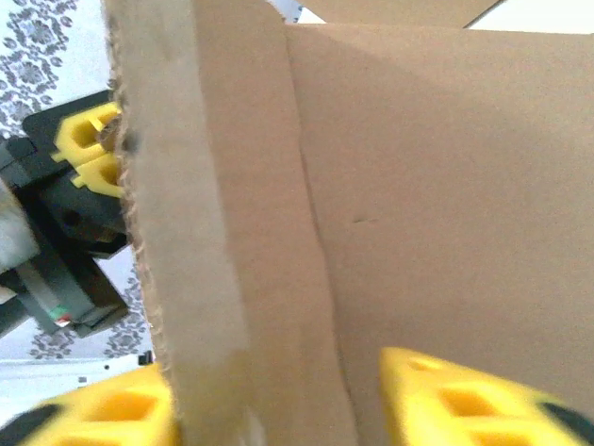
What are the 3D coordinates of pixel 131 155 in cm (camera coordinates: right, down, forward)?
(-2.8, -1.1, 6.2)

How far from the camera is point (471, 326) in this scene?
113mm

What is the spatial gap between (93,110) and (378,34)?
11.7cm

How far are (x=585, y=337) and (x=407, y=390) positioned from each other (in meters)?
0.085

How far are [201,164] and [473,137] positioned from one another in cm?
9.4

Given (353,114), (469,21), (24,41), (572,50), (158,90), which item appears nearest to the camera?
(158,90)

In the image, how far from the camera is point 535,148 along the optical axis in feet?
0.412

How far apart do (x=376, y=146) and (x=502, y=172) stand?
4.6 cm

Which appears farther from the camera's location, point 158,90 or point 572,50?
point 572,50

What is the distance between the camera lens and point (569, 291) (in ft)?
0.395

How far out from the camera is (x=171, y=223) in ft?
0.209

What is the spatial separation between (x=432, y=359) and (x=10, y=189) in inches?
6.16

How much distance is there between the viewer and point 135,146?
0.062m

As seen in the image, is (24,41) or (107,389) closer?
(107,389)

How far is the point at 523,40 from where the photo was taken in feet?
0.429

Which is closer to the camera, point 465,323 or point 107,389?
point 107,389

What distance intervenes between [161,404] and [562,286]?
0.409 ft

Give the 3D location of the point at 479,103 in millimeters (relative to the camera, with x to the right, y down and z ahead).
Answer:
(60, -40, 122)

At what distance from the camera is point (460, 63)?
0.122 meters

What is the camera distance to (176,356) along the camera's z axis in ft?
0.207

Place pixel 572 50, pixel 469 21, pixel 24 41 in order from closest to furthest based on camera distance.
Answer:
1. pixel 572 50
2. pixel 469 21
3. pixel 24 41

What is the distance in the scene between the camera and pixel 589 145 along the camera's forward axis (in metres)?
0.129

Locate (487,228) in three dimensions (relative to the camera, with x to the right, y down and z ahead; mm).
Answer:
(61, 2, 118)
